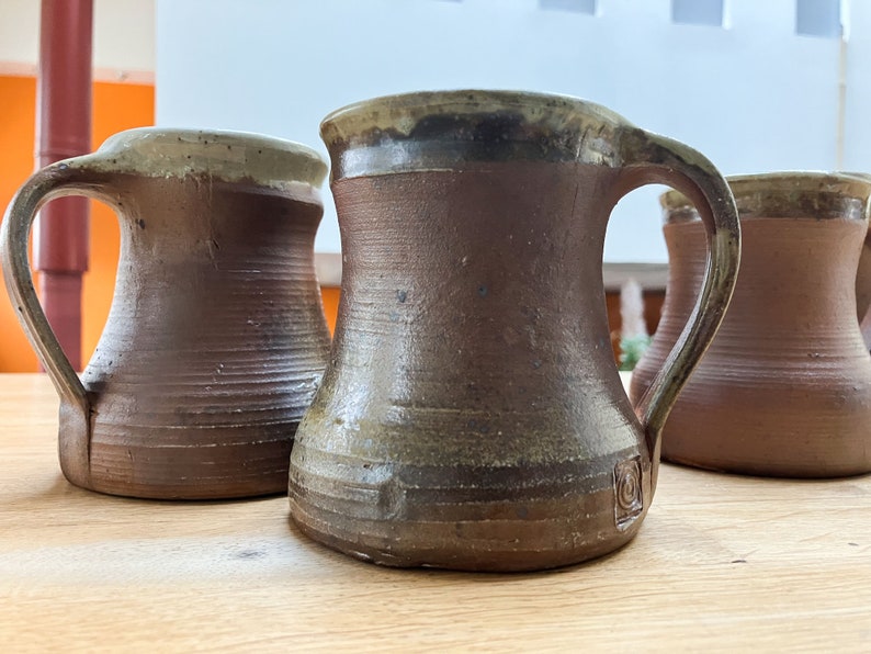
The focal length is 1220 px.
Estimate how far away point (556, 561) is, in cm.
31.8
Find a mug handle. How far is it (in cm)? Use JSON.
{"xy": [716, 275], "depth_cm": 33.7}
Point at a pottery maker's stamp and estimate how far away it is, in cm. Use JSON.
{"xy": [628, 492], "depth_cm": 32.9}
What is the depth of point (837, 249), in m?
0.41
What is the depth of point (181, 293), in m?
0.38
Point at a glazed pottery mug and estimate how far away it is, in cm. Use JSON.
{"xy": [490, 335], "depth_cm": 31.9}
